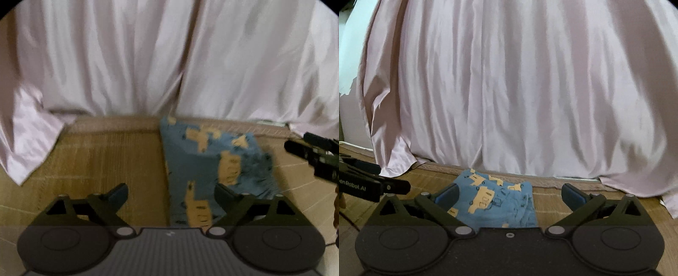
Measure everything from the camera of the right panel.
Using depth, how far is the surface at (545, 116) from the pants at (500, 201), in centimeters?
They're about 24.7 centimeters apart.
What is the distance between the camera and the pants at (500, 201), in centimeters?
Maybe 37.1 centimeters.
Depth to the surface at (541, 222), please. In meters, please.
Its depth is about 0.324 meters.
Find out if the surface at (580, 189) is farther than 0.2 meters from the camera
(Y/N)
Y
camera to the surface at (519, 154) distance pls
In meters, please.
I'd say 0.471 meters.
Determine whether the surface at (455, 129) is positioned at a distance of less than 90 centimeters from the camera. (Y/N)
Y
